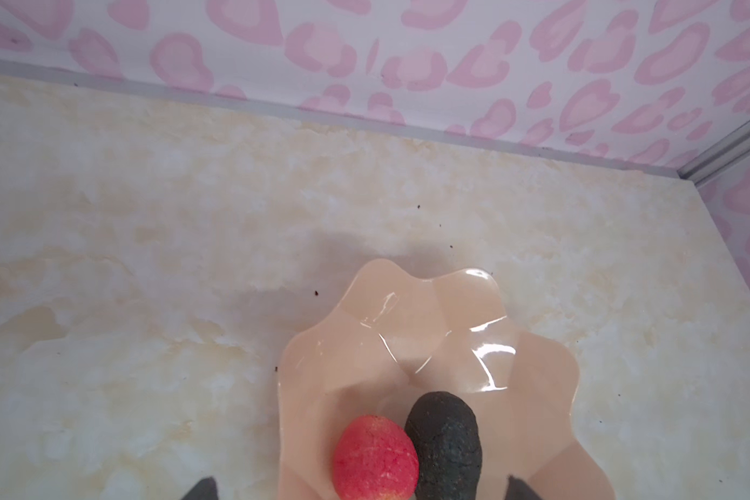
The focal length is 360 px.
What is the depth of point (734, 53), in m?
0.43
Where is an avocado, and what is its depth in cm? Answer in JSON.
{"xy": [441, 429], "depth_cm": 24.8}
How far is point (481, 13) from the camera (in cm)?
36.1
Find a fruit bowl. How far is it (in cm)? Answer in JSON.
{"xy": [412, 337], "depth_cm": 31.3}
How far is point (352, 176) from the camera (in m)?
0.39
